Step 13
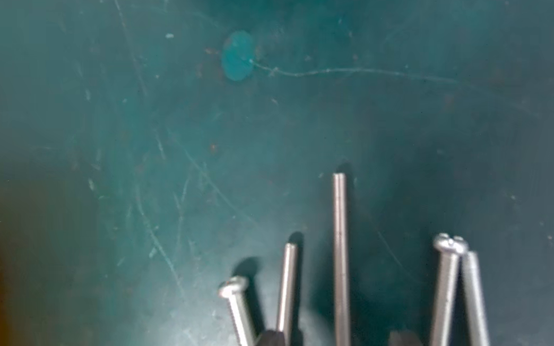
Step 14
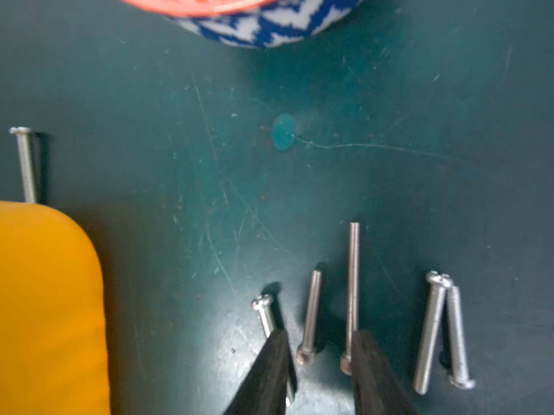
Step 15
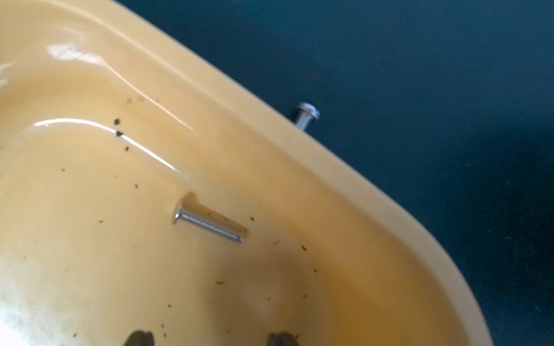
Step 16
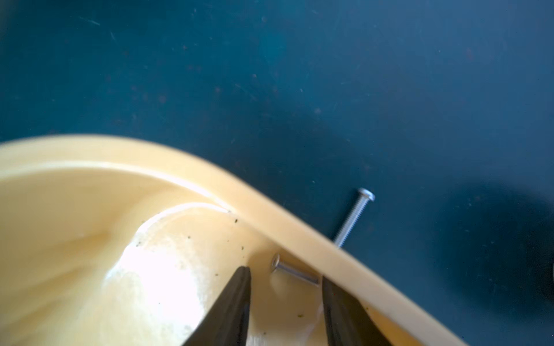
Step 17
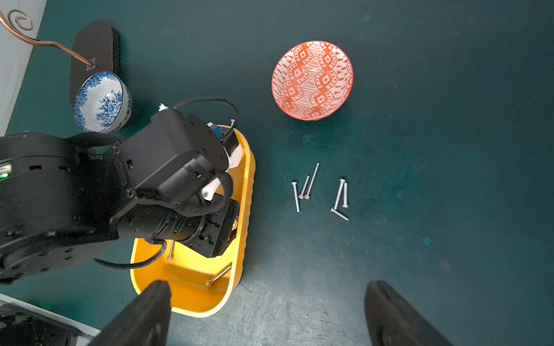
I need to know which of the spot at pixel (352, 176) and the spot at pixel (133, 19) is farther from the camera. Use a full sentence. Between the spot at pixel (352, 176) and the spot at pixel (133, 19), the object deeper in the scene is the spot at pixel (133, 19).
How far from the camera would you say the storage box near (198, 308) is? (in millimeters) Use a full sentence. The z-distance from the camera to the storage box near (198, 308) is 341 mm.
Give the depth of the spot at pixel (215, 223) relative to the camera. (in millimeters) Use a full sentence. The range from the camera to the spot at pixel (215, 223) is 288 mm.
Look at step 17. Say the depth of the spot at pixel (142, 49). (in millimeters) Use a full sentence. The camera is separated from the spot at pixel (142, 49) by 508 mm.
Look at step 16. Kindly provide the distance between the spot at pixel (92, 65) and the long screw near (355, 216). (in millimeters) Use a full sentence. The spot at pixel (92, 65) and the long screw near (355, 216) sit about 157 mm from each other.
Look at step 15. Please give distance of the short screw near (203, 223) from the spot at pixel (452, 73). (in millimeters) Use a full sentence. Taking depth into account, the short screw near (203, 223) and the spot at pixel (452, 73) are 126 mm apart.
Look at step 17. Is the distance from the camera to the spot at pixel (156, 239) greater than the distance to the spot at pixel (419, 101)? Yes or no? no
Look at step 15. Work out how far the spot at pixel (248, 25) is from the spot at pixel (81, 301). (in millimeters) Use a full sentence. The distance from the spot at pixel (248, 25) to the spot at pixel (81, 301) is 119 mm.
